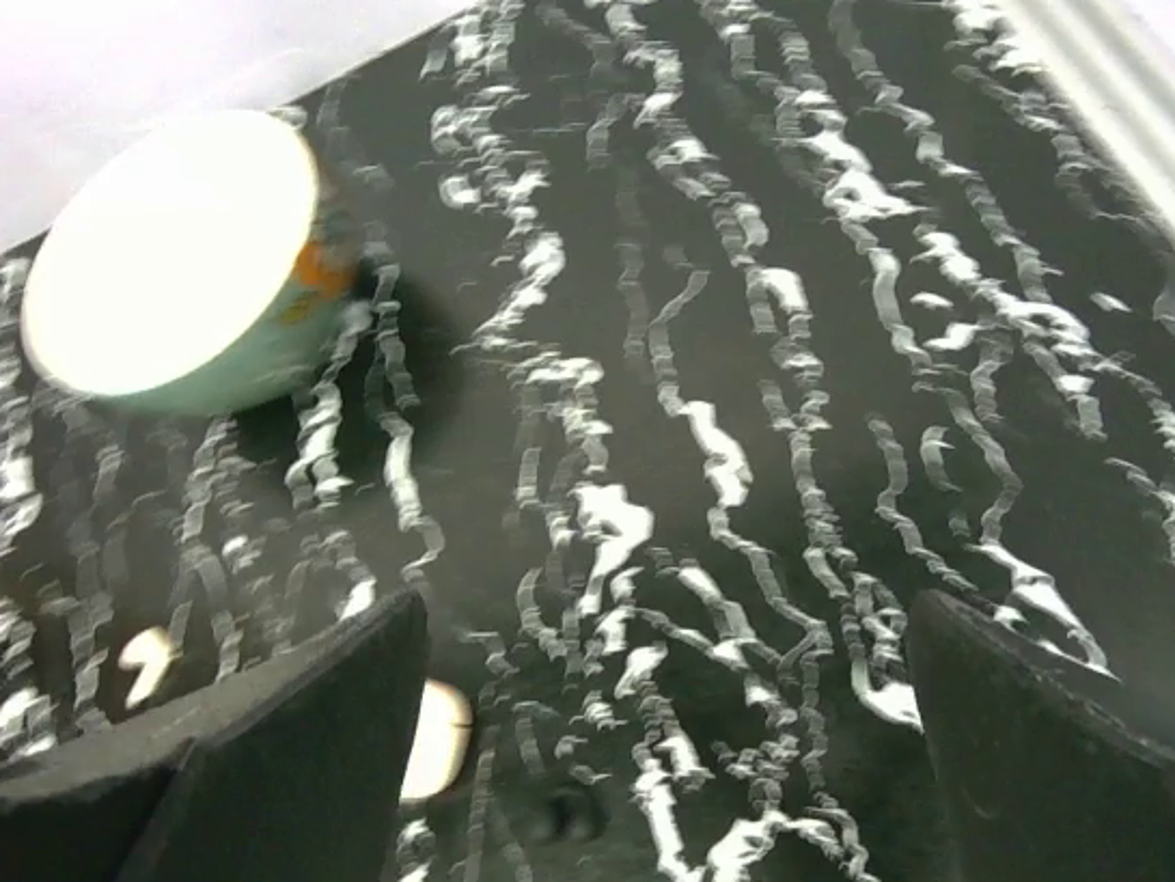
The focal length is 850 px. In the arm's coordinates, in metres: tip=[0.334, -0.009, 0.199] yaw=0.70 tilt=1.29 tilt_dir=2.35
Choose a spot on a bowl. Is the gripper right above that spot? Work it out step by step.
Bowl: at (190, 281)
Spot straight below the gripper: (809, 744)
Gap right in the image ~ -0.256 m
Gap up in the image ~ 0.207 m
Image right, in the arm's axes = (cos(yaw), sin(yaw)) = (cos(0.70), sin(0.70)) = (0.765, 0.644)
Image up, in the arm's axes = (-sin(yaw), cos(yaw)) = (-0.644, 0.765)
Move = gap right * image right + gap up * image up = -0.256 * (0.765, 0.644) + 0.207 * (-0.644, 0.765) = (-0.329, -0.007) m
Target = tip + move = (0.334, -0.009) + (-0.329, -0.007) = (0.005, -0.016) m
Length of the move = sqrt((-0.329)**2 + (-0.007)**2) = 0.329 m
Lined up (within 0.02 m)? 0.329 >= 0.02, so no
